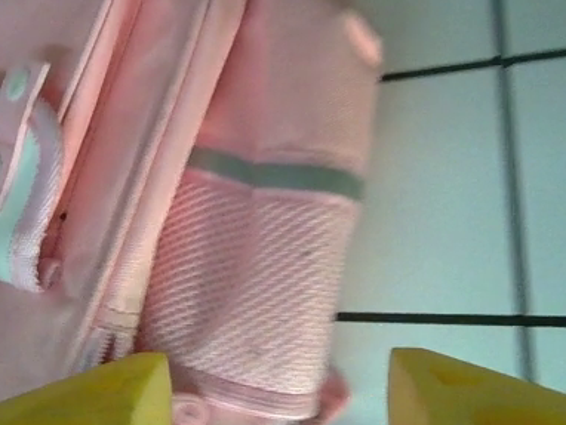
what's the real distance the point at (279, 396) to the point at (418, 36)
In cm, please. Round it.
About 16 cm, straight-line.
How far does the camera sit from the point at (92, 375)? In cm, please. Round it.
About 8 cm.
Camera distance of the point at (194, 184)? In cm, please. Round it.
About 22 cm from the camera.
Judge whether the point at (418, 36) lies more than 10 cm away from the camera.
Yep
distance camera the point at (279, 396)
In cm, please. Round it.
Approximately 21 cm.
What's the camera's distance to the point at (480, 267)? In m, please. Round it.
0.23 m.
